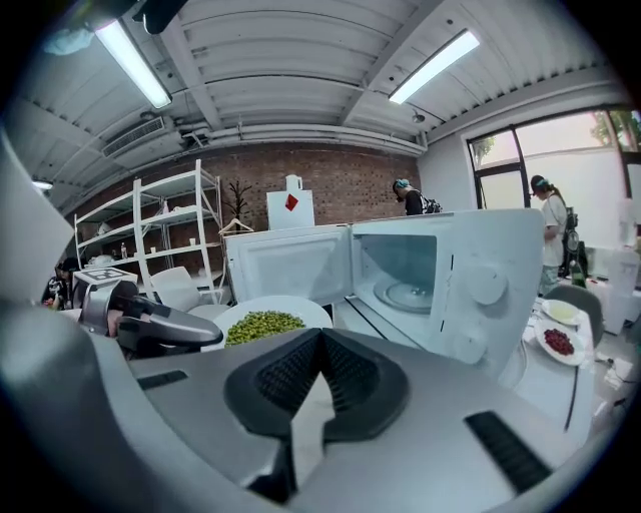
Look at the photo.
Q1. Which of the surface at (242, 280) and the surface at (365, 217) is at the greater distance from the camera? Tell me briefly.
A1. The surface at (365, 217) is more distant.

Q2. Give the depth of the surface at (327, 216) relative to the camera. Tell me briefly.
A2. Depth: 2.25 meters.

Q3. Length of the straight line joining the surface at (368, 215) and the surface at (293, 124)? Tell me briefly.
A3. My estimate is 1.76 meters.

